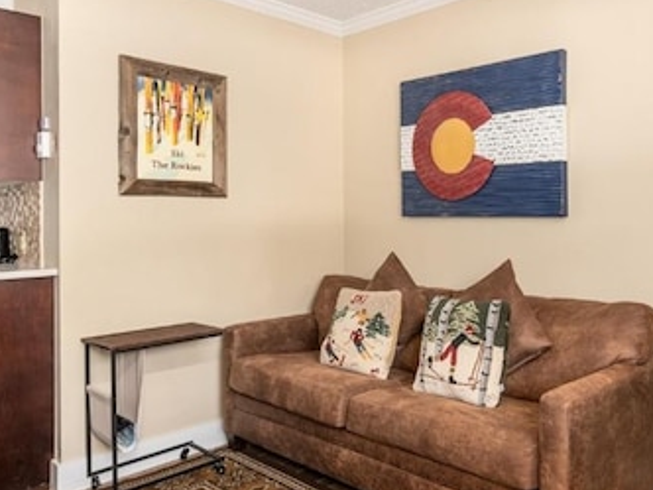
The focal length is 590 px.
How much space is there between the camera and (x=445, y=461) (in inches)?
87.0

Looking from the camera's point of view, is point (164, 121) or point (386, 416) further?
point (164, 121)

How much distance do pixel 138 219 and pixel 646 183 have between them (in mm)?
2516

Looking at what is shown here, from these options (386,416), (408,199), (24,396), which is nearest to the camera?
(386,416)

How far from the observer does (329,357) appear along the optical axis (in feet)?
10.3

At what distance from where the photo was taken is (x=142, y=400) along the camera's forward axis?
3.30m

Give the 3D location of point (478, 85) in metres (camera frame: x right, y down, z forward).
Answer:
(0.84, -0.88, 3.14)

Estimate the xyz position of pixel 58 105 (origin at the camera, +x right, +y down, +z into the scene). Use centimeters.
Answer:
(-125, -67, 301)

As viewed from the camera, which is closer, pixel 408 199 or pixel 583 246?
pixel 583 246

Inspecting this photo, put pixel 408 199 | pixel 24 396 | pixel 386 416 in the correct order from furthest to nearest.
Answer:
pixel 408 199, pixel 24 396, pixel 386 416

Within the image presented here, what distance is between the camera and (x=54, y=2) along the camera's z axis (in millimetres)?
3007

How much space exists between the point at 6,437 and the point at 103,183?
4.03 ft

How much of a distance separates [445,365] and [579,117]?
1.36 meters

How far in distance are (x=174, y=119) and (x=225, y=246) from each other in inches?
30.4

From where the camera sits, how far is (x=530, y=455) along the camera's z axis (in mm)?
1935

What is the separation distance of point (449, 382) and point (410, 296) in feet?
2.37

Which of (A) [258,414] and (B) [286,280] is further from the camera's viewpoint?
(B) [286,280]

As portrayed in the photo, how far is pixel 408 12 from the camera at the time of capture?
3.61 m

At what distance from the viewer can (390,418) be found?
2424 mm

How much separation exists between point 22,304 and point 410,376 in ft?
6.05

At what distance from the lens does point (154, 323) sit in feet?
10.8

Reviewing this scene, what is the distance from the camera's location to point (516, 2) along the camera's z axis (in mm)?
2992

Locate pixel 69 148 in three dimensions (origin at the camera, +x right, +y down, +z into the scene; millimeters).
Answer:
(-1201, -468, 3030)
